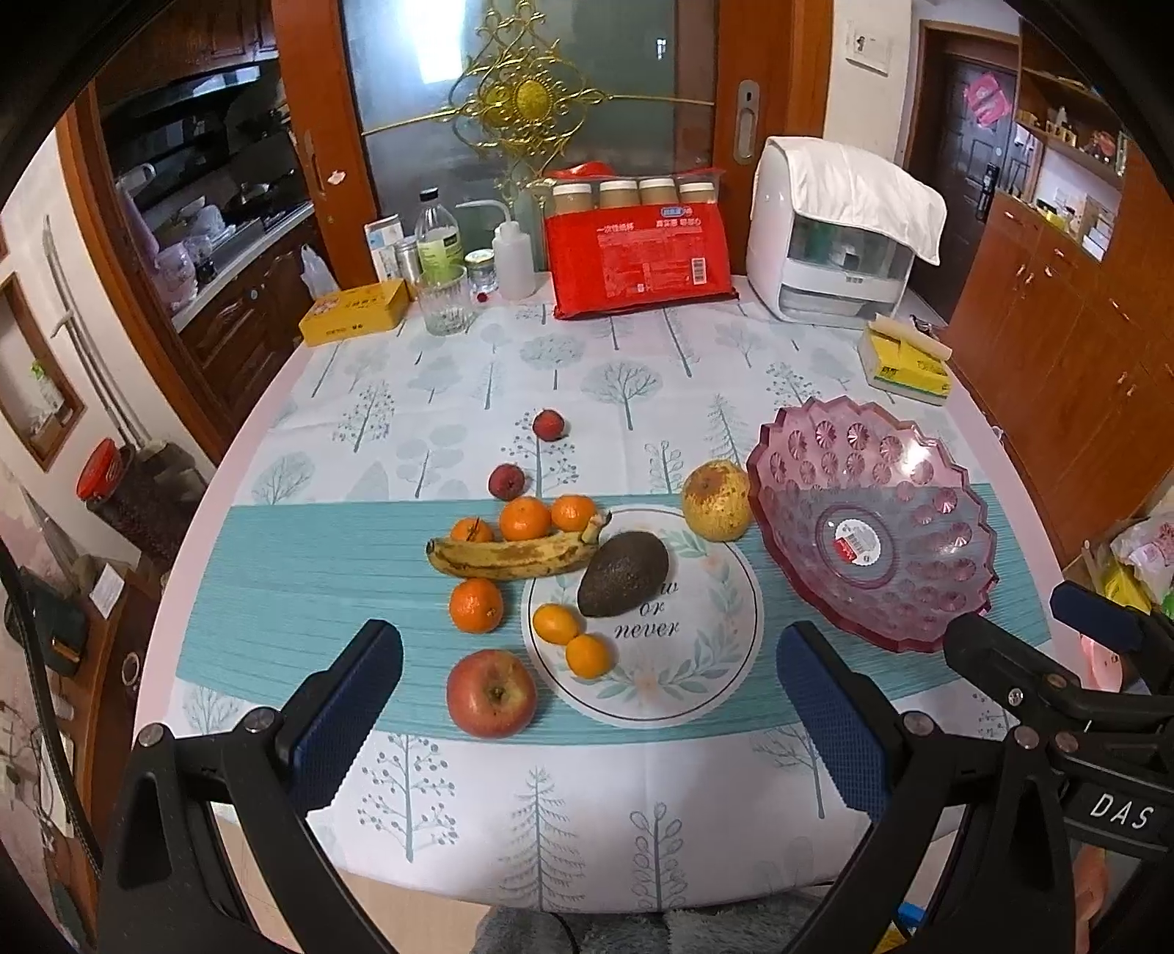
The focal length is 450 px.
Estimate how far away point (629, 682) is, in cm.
32.8
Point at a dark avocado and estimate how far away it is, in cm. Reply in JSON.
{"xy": [624, 573], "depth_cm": 33.4}
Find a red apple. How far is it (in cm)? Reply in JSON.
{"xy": [492, 692], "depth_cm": 27.7}
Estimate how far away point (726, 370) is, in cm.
55.2
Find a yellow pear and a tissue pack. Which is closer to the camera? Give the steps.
Yellow pear: at (716, 500), depth ≈ 36.5 cm
Tissue pack: at (907, 360), depth ≈ 49.4 cm
Comparison: 36.5 < 49.4
Closer to the camera: yellow pear
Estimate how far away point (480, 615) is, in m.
0.33
